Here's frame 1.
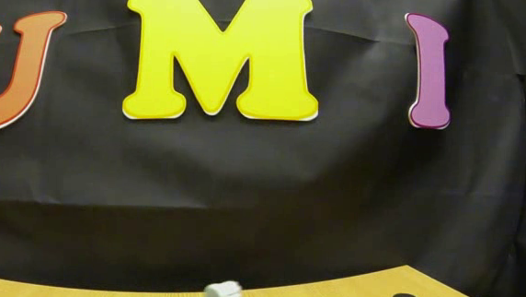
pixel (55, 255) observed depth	15.5 inches
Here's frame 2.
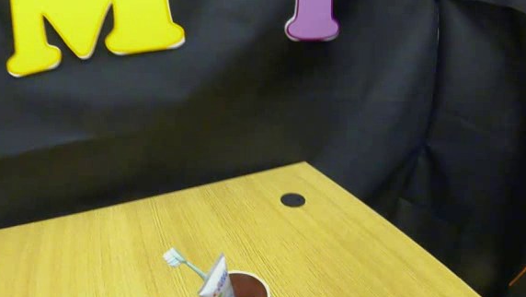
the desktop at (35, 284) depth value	12.5 inches
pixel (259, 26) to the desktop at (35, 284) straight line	25.7 inches
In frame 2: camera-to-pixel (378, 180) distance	33.1 inches
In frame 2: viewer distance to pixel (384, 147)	31.5 inches
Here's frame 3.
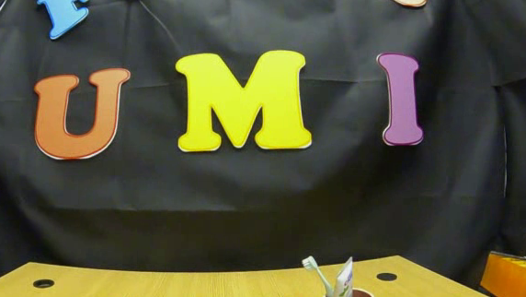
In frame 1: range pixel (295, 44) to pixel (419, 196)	17.2 inches
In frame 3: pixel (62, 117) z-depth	25.7 inches
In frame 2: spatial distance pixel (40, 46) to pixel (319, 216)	23.2 inches
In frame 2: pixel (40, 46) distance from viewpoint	13.9 inches
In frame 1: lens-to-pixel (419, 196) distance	22.9 inches
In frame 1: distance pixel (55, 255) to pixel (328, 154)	21.2 inches
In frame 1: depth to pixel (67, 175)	16.1 inches
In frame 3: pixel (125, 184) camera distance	25.6 inches
